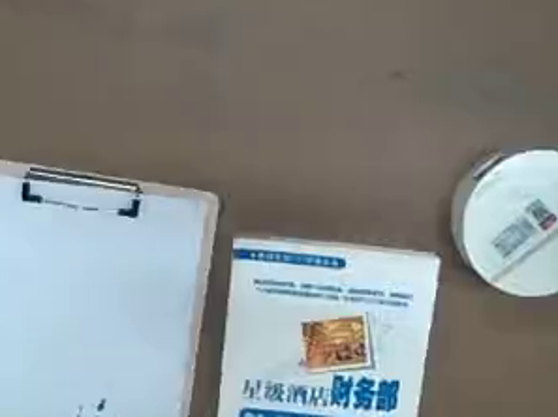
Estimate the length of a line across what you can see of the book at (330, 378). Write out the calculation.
Physical size ≈ 17.0 cm
Edge pixels: (221, 368), (420, 387)
Size in pixels = √((420 - 221)² + (387 - 368)²) = 200 px
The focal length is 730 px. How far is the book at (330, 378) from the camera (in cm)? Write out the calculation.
Distance from the camera = focal length · physical size / size in pixels = 730 · 17.0 / 200 = 62.0 cm
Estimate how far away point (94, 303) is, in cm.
61.6
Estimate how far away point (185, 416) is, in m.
0.64
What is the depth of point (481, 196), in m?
0.56
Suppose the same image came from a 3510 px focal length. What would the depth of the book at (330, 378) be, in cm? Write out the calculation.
Distance from the camera = focal length · physical size / size in pixels = 3510 · 17.0 / 200 = 298.4 cm
